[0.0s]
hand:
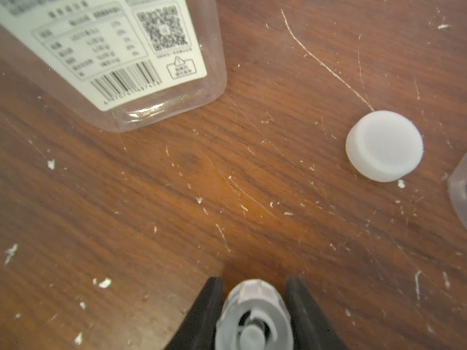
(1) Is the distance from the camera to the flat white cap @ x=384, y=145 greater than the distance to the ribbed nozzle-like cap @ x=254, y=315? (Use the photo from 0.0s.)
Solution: Yes.
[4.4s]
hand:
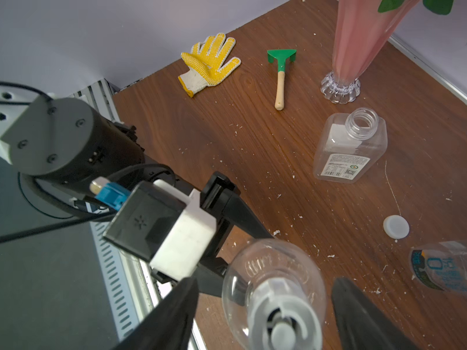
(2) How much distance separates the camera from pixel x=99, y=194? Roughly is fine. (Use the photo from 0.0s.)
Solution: 12 cm.
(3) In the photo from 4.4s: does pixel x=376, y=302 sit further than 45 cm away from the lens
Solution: No.
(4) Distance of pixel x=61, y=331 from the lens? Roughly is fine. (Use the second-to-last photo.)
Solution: 10 cm.
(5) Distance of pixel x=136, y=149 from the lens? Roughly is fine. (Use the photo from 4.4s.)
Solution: 19 cm.
